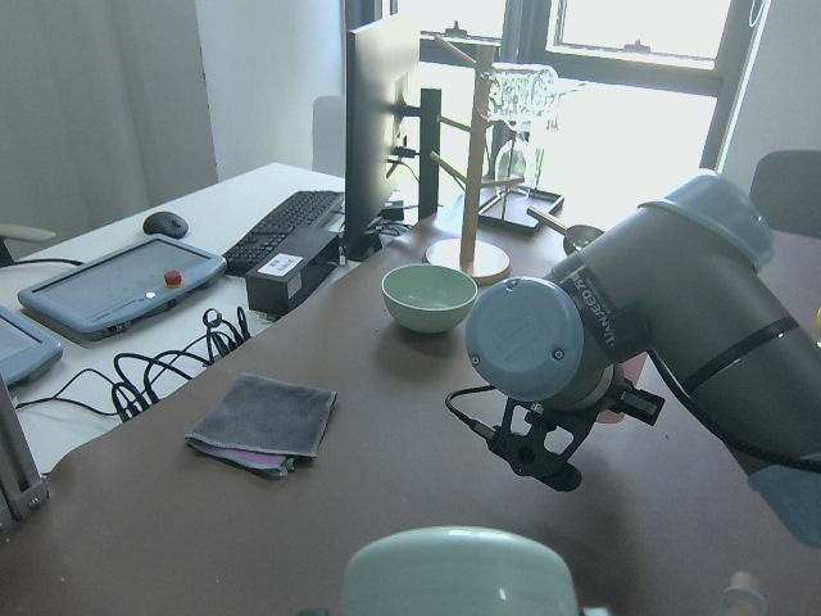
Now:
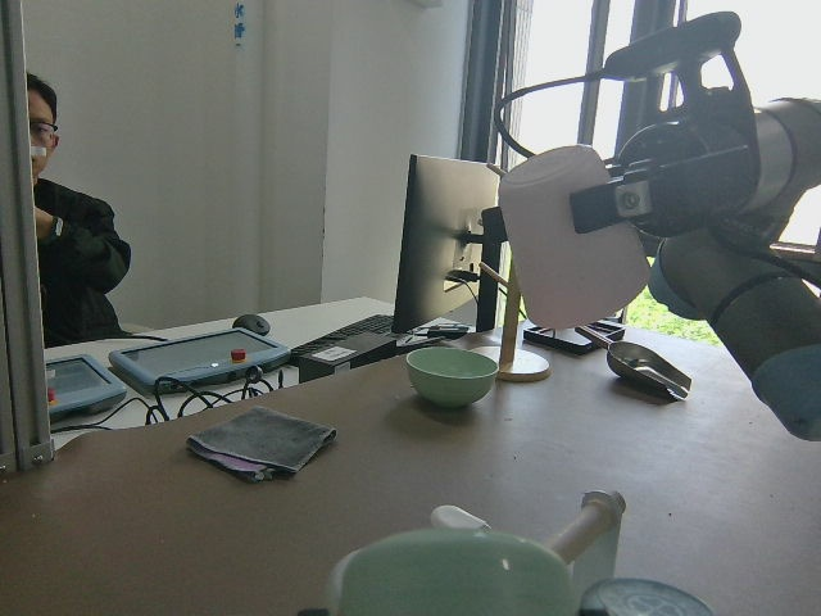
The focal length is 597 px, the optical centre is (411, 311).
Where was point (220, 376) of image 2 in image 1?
[159, 308]
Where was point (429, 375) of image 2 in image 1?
[412, 309]
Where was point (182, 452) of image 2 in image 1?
[185, 451]
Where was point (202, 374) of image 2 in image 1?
[139, 309]
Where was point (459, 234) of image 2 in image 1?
[396, 108]
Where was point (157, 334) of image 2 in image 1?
[60, 252]
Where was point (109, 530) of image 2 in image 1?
[156, 579]
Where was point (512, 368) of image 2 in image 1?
[475, 269]
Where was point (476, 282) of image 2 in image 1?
[414, 159]
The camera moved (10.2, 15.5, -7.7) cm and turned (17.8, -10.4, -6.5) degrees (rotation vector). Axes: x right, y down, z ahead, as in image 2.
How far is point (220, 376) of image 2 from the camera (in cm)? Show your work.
Match in image 1: (159, 308)
Lens distortion: small
Corrected for the turn = (159, 308) rotated by (-17.8, 10.4, 6.5) degrees = (263, 471)
Parallax in y = 471 - 376 = 95 px
Pixels from centre = 471 - 311 = 160 px
Depth = (focal length × move down - pixels from centre × move ahead) / parallax = (597 × 15.5 - 160 × (-7.7)) / 95 = (9253.5 - (-1232)) / 95 = 10485.5 / 95 = 110.4 cm
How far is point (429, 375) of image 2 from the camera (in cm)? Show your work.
Match in image 1: (412, 309)
Lens distortion: small
Corrected for the turn = (412, 309) rotated by (-17.8, 10.4, 6.5) degrees = (514, 509)
Parallax in y = 509 - 375 = 134 px
Pixels from centre = 509 - 311 = 198 px
Depth = (focal length × move down - pixels from centre × move ahead) / parallax = (597 × 15.5 - 198 × (-7.7)) / 134 = (9253.5 - (-1524.6)) / 134 = 10778.1 / 134 = 80.4 cm
